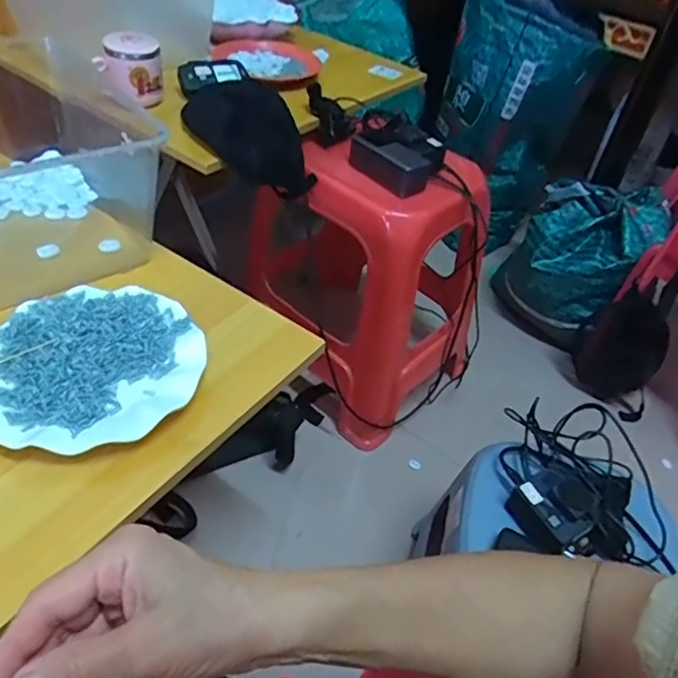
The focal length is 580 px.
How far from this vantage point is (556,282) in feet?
3.752

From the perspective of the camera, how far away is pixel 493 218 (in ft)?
4.878

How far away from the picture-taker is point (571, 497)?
0.629 metres

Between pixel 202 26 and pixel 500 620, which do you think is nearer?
pixel 500 620

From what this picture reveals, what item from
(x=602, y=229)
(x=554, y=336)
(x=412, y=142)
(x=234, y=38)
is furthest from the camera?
(x=554, y=336)

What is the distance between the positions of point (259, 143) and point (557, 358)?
0.808 meters

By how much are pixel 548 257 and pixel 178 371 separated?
2.850 ft

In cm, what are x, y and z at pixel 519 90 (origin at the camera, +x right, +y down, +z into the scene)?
(36.8, -50.7, 117.2)

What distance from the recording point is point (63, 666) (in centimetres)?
25.0

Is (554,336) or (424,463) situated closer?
(424,463)

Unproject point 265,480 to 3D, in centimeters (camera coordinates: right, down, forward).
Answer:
(-12.6, 24.3, 99.1)

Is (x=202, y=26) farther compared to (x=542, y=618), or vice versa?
(x=202, y=26)

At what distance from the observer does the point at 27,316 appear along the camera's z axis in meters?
0.505

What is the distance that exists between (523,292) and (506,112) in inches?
15.06

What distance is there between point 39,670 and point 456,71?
130.8 cm

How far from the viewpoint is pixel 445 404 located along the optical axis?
110.5 cm

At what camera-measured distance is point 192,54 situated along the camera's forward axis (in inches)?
38.53

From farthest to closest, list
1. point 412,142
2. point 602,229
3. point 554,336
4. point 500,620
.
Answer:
1. point 554,336
2. point 602,229
3. point 412,142
4. point 500,620

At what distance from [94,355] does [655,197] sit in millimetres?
1125

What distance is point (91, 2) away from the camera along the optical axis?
0.905m

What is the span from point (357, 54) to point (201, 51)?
0.291 meters

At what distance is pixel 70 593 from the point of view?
0.860 ft

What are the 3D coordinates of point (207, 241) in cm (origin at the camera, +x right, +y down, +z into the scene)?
(-25.9, -19.3, 113.7)
